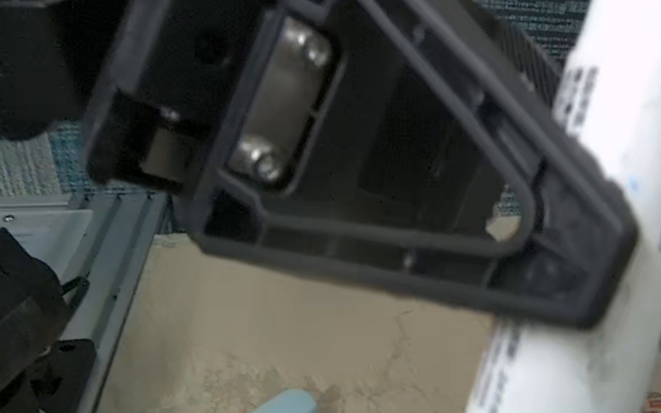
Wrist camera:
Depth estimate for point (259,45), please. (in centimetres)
11.1 centimetres.
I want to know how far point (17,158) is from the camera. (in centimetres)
67.7 centimetres.
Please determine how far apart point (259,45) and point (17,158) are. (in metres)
0.633 metres.
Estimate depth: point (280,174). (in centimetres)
11.3 centimetres.
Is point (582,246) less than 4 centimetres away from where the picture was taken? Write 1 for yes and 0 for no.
0
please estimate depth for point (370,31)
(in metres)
0.106 metres.
